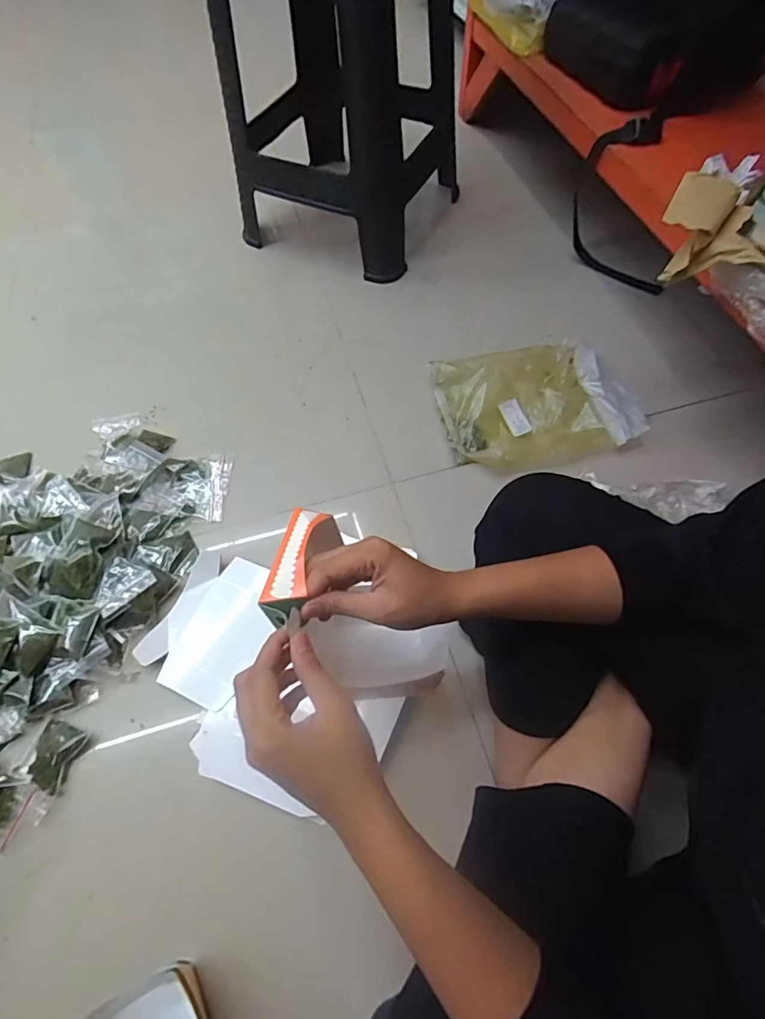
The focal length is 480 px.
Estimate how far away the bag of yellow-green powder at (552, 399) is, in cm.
74.0
